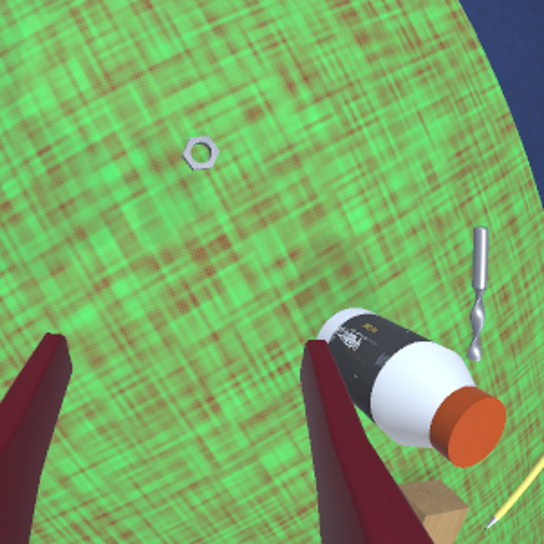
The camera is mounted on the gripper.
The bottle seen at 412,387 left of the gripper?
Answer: no
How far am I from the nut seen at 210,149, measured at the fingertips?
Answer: 122 mm
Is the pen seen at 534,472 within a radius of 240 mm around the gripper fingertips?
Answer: no
